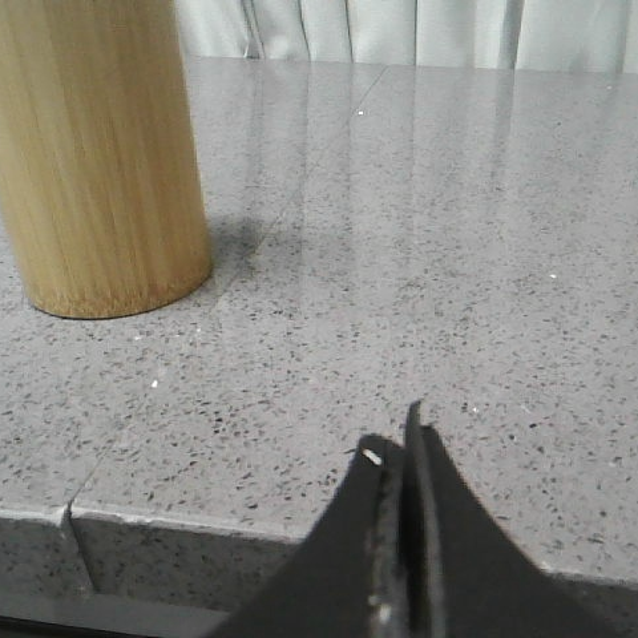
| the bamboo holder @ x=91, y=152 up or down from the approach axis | Up. |
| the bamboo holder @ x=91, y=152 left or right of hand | Left. |
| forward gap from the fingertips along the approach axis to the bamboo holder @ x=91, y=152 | 5.7 inches. |
